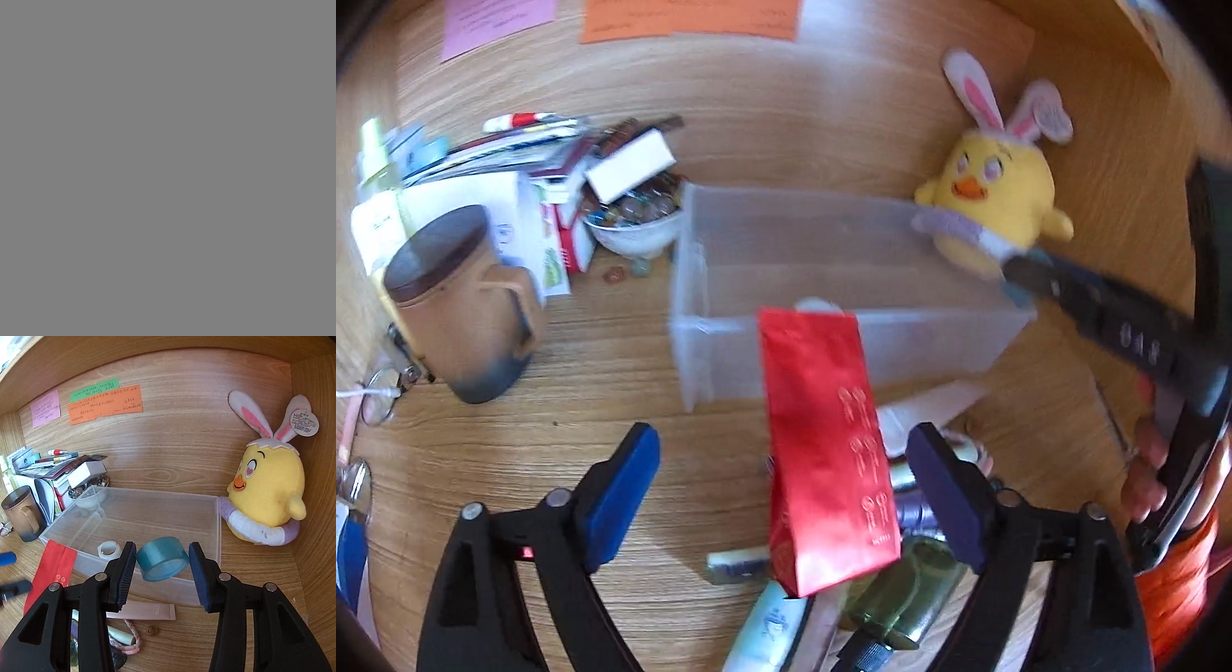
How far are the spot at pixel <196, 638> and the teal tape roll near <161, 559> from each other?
About 13.9 cm

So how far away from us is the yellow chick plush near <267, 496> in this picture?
About 18.5 cm

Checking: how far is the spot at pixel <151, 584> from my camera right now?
About 16.4 cm

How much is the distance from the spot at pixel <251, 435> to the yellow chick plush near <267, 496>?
About 16.0 cm

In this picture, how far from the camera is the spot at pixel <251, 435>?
About 27.2 cm

